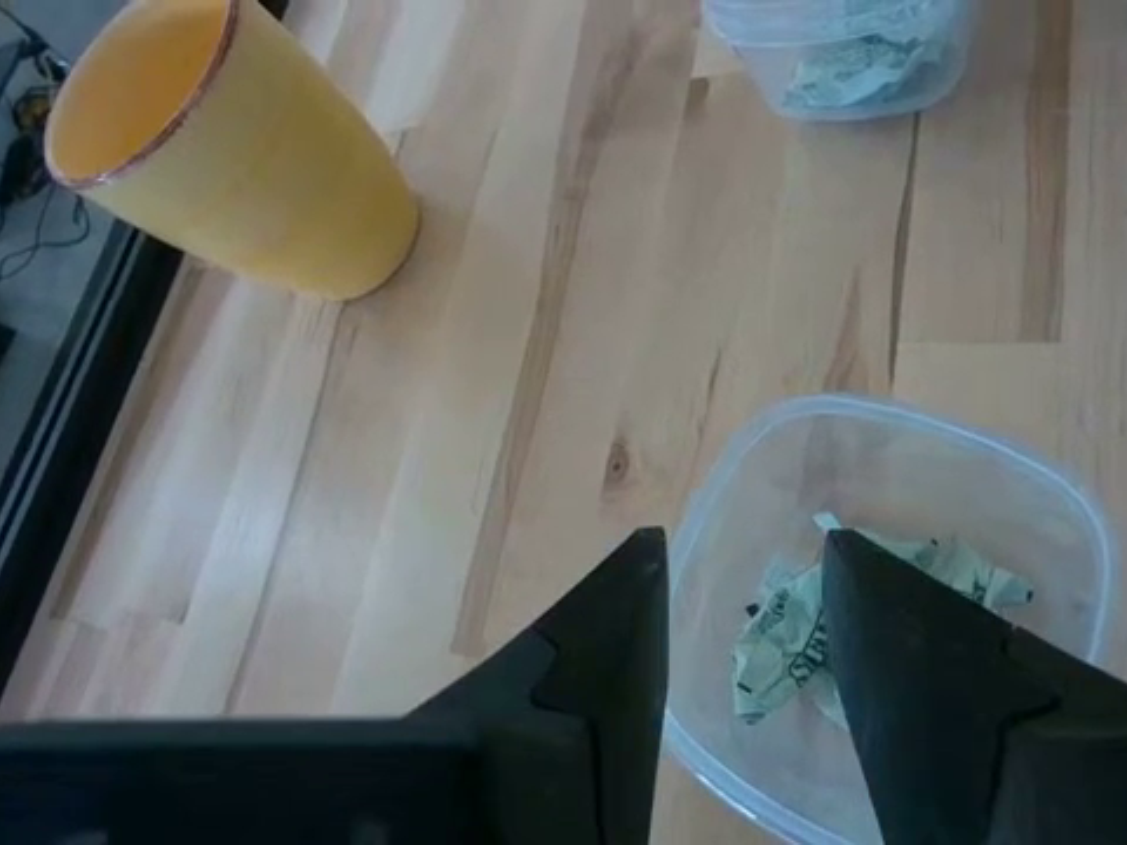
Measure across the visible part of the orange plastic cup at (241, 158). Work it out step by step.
Physical size ≈ 7.7 cm
Opposite edges: (188, 249), (304, 53)
Size in pixels = sqrt((304 - 188)^2 + (249 - 53)^2) = 228 px
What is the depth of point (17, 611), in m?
0.328
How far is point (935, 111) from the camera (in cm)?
24.4
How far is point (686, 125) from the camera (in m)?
0.282
